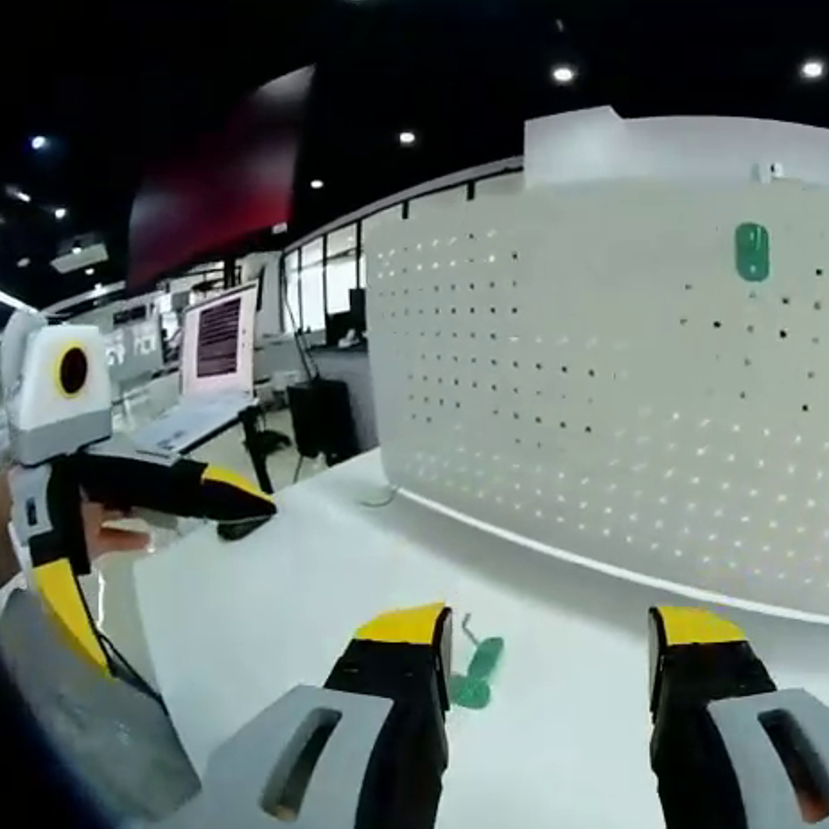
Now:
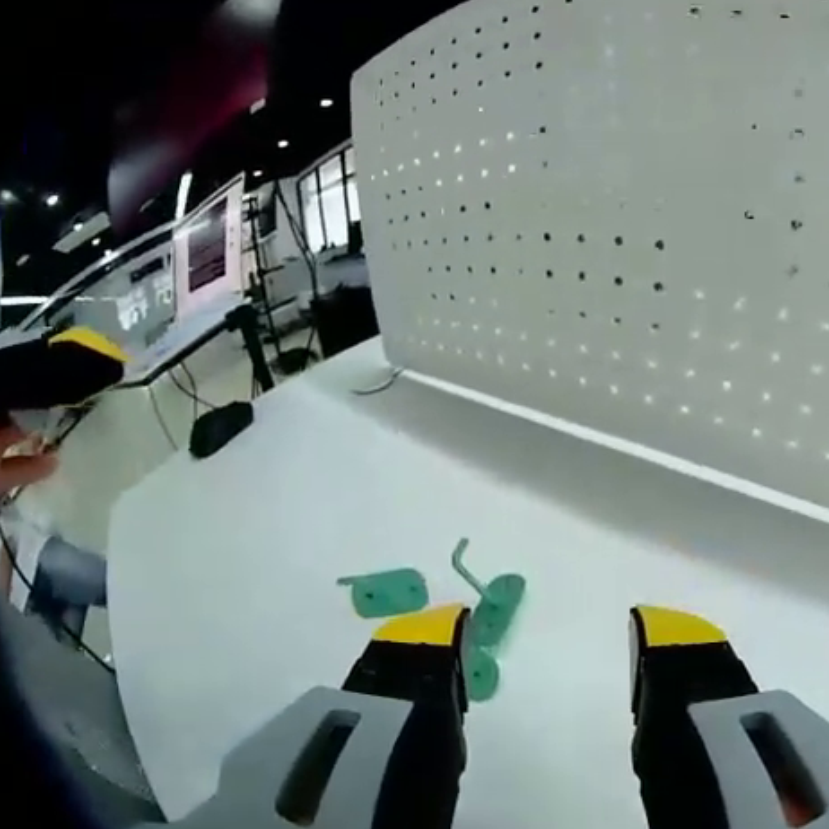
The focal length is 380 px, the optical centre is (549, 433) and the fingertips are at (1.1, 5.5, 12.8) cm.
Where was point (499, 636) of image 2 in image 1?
[489, 671]
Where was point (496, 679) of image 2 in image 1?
[485, 697]
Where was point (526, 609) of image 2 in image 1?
[506, 659]
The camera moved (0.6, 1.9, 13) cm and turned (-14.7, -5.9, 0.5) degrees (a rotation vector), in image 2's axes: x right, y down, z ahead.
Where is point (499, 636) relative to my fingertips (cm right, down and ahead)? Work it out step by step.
Match in image 1: (489, 671)
Lens distortion: too large to triangulate
Estimated depth ≈ 15.8 cm
Right of the camera ≈ -2.3 cm
Down from the camera ≈ 9.4 cm
From the fingertips = (right, down, depth) − fingertips = (-2.3, 9.4, 15.8) − (1.1, 5.5, 12.8) = (-3.4, 3.9, 3.0) cm
If I closed now, would that point be between the fingertips? no
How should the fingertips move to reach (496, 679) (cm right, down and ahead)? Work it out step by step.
Match in image 1: (485, 697)
Lens distortion: too large to triangulate
Estimated depth ≈ 14.0 cm
Right of the camera ≈ -2.3 cm
Down from the camera ≈ 10.8 cm
From the fingertips = (right, down, depth) − fingertips = (-2.3, 10.8, 14.0) − (1.1, 5.5, 12.8) = (-3.4, 5.3, 1.2) cm
If I closed now, would that point be between the fingertips? no
